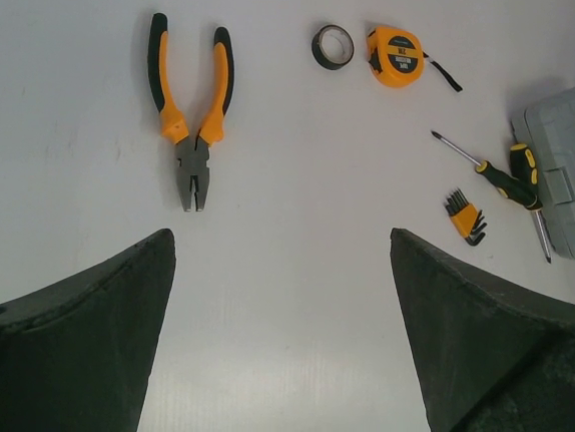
Prompt: In a y-up frame laid over the photo, is the y component of the offset vector from the pliers at 191,153 toward the tape measure at 397,55 positive or negative?
Response: positive

Prompt: If this image were projected onto a thin screen and watched from behind the screen, would the screwdriver at 519,188 appear to the left or right of the pliers at 191,153?
Response: left

Prompt: To drag a cursor across this photo from the pliers at 191,153 to the screwdriver at 519,188, which way would you move the mouse, left or right?
Response: right

Prompt: If y grows downward from the top of the photo, does the screwdriver at 519,188 have a smaller y than the tape measure at 397,55?
Response: no

Prompt: Relative to the pliers at 191,153, does the screwdriver at 519,188 belong to the foreground or the background of the shot?
Response: the background

